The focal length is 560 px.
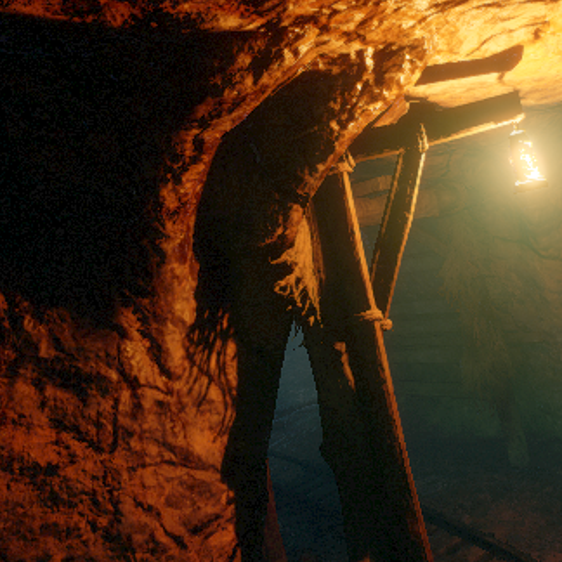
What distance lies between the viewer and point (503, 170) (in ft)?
23.0

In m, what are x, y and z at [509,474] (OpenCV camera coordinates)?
(3.17, 2.58, 7.84)

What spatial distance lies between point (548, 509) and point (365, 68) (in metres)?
6.06

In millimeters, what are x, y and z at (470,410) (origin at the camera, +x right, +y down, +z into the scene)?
(3155, 2047, 9273)

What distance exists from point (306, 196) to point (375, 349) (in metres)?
1.13

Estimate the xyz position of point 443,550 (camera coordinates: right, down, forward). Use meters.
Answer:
(1.80, 2.85, 6.41)

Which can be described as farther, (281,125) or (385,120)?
(385,120)

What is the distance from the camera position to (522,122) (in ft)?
20.1

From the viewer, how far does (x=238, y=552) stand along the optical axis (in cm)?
394

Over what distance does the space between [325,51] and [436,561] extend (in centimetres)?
560

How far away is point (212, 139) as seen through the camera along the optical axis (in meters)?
2.80

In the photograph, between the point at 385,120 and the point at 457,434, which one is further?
the point at 457,434

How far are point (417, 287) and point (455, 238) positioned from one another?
67.2 inches

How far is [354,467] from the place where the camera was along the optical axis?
386cm

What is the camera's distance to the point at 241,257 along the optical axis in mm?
3728

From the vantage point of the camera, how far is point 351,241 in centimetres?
375

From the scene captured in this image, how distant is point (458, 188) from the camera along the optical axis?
7325 millimetres

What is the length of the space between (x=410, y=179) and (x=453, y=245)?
14.5ft

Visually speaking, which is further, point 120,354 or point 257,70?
point 120,354

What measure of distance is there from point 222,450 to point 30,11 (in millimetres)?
2804

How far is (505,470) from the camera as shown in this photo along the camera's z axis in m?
7.96

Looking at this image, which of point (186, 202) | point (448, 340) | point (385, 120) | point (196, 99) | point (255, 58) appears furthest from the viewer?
point (448, 340)

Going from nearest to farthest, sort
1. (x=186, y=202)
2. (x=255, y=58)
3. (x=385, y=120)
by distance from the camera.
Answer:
(x=255, y=58)
(x=186, y=202)
(x=385, y=120)
